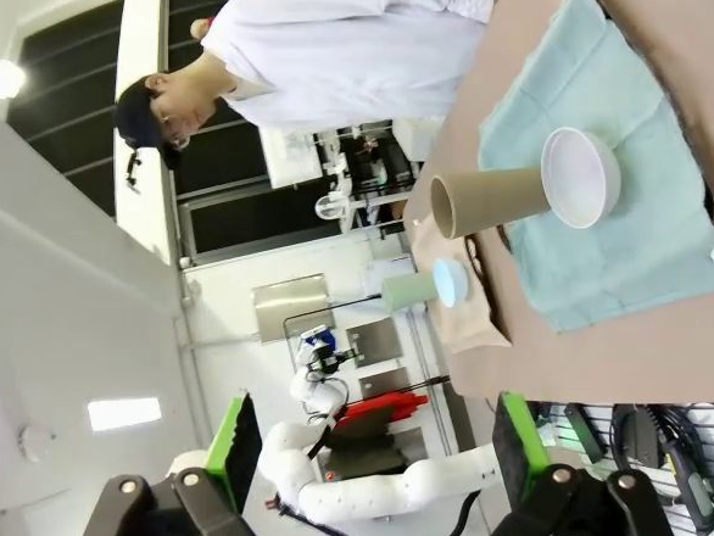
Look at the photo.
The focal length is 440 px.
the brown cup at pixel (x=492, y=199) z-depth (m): 0.531
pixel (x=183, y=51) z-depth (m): 4.293
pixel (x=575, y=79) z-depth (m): 0.473
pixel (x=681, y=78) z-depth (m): 0.322
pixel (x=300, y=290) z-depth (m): 4.515
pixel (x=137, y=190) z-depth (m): 3.898
